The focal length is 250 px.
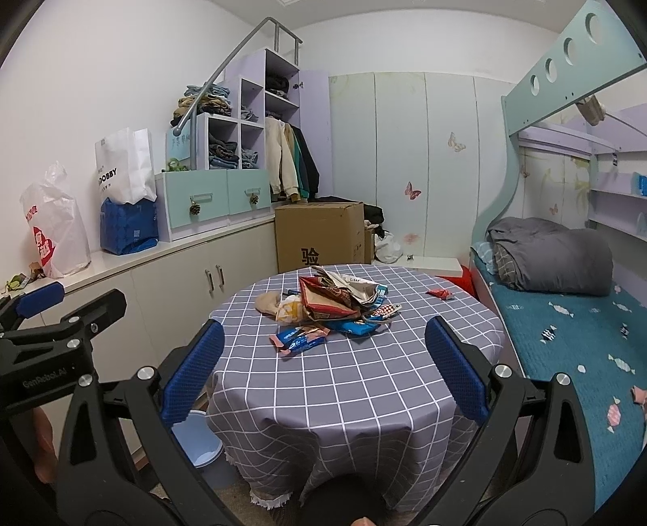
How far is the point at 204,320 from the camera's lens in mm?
968

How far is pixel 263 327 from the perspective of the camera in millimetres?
435

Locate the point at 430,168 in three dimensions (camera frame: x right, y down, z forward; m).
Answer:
(0.776, -0.600, 1.649)

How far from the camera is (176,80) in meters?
1.057

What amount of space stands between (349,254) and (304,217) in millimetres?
313

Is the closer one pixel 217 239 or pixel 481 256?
pixel 217 239

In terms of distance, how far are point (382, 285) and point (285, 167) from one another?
1208 mm

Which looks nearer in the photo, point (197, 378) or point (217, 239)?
point (197, 378)

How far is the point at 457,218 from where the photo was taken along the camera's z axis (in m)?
1.665

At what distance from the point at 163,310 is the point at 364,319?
76.5 centimetres

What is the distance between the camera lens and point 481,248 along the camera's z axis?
5.018 ft

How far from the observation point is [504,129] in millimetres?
1332

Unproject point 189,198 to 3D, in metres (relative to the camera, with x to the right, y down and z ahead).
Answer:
(-0.590, -0.227, 0.970)

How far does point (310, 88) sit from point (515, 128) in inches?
61.77

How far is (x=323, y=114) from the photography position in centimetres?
174.9

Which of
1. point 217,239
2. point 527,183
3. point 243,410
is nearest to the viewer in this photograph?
point 243,410

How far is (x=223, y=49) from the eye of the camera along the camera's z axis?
51.81 inches
